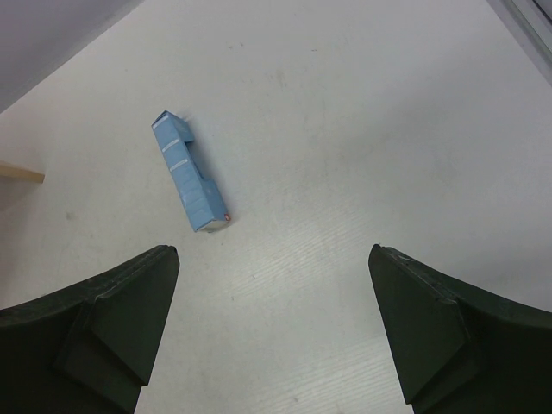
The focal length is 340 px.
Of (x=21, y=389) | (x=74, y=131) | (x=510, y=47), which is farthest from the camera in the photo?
(x=74, y=131)

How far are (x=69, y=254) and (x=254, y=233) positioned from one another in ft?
1.013

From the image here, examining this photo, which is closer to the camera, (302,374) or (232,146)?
(302,374)

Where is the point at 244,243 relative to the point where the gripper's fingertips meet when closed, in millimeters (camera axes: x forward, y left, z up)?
(267, 33, -27)

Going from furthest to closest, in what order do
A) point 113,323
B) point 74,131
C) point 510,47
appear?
1. point 74,131
2. point 510,47
3. point 113,323

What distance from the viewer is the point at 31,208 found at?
55.6cm

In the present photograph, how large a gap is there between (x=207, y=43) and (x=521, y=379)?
1.682 feet

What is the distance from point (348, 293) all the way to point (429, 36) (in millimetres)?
299

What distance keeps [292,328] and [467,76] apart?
33.1cm

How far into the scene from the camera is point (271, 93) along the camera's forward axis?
432 mm

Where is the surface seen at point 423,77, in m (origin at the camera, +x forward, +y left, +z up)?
(0.370, -0.165, 0.142)

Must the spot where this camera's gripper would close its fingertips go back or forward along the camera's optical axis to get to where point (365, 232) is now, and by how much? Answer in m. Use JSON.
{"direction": "forward", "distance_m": 0.220}

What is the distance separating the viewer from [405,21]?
38.6 centimetres

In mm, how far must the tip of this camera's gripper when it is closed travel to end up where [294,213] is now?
252

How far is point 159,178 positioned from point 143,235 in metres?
0.081

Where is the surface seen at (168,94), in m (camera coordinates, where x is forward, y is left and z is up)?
(0.490, 0.153, 0.162)

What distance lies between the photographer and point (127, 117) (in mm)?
511

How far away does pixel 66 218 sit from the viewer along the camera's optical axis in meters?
0.526

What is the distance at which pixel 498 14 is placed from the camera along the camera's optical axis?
0.355 m

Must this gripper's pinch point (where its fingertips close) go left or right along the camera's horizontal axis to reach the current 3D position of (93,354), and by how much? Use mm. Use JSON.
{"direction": "left", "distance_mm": 43}

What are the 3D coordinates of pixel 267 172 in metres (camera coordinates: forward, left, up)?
(0.419, 0.008, 0.041)

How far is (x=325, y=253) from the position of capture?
380mm

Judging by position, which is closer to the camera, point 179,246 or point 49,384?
point 49,384

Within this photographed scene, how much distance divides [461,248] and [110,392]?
13.14 inches

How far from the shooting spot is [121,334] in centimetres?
10.0

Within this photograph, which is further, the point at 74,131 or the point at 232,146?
the point at 74,131

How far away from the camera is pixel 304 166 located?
0.404 metres
